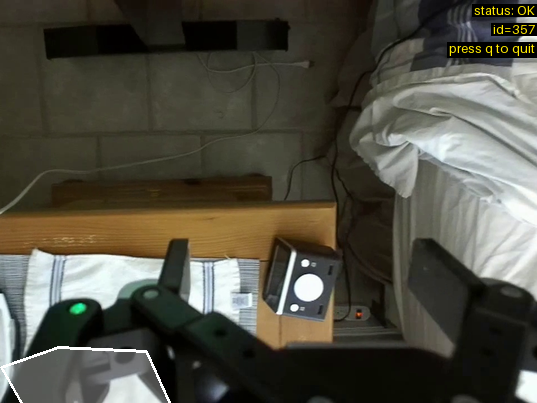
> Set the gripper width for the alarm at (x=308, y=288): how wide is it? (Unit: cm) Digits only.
9.6
